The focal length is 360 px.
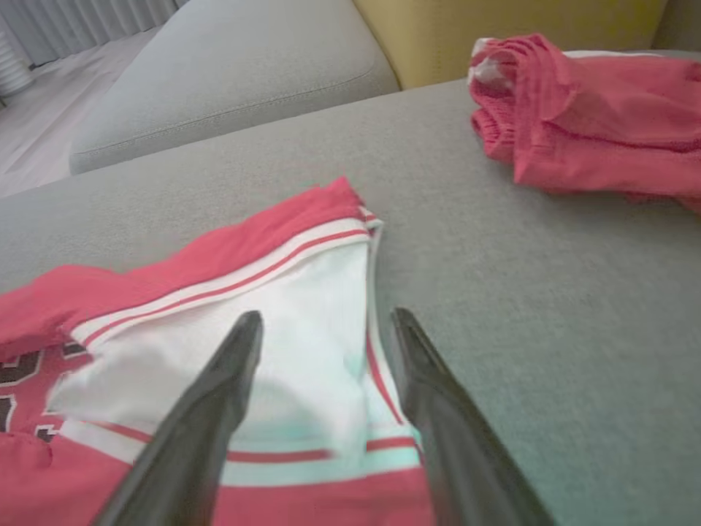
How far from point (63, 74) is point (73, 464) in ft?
11.964

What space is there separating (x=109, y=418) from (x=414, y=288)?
6.21 inches

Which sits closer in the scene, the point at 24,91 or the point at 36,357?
the point at 36,357

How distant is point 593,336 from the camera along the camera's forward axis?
0.535 ft

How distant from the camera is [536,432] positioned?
0.464 feet

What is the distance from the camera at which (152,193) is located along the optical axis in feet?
0.988

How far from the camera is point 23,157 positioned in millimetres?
1588

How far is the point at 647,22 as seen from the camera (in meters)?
0.466

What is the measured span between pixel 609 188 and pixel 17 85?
386.2 cm

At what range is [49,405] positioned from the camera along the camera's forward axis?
0.170 m

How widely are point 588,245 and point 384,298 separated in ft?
0.355

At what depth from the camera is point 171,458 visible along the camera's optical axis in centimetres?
6.1

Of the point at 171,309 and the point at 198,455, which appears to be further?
the point at 171,309

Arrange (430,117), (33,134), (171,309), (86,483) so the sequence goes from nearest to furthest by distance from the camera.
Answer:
1. (86,483)
2. (171,309)
3. (430,117)
4. (33,134)

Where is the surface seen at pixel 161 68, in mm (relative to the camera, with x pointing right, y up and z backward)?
(-342, 352, -645)

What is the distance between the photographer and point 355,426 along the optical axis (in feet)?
0.437

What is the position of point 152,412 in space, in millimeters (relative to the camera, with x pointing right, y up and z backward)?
(-88, -66, -148)

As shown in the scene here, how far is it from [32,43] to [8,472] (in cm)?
443.9

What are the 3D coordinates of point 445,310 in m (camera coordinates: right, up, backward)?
(0.046, -0.023, -0.180)

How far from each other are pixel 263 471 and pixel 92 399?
9.1cm

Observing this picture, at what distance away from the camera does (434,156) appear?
26.7cm

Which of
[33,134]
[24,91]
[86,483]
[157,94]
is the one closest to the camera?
[86,483]

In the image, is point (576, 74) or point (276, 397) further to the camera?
point (576, 74)
